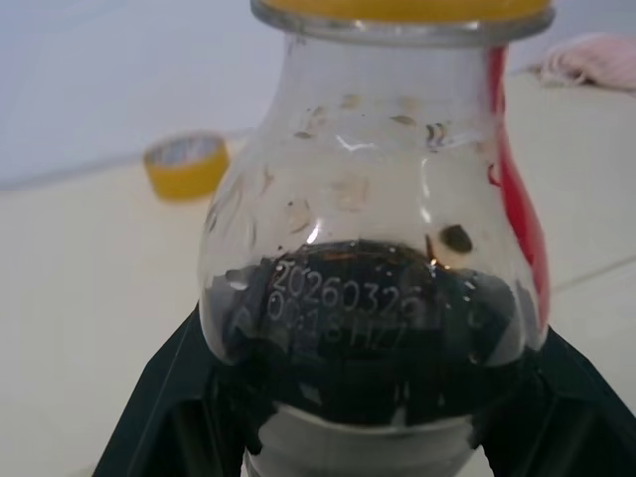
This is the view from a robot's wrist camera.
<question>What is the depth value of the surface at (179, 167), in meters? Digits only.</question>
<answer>0.38</answer>
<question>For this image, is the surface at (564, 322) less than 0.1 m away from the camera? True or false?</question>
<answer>false</answer>
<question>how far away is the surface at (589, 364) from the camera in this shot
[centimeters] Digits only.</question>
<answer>7</answer>
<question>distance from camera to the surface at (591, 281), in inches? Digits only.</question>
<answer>10</answer>
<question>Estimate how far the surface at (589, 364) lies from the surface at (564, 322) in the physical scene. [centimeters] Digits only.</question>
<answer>19</answer>
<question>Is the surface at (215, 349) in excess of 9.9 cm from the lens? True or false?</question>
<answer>false</answer>
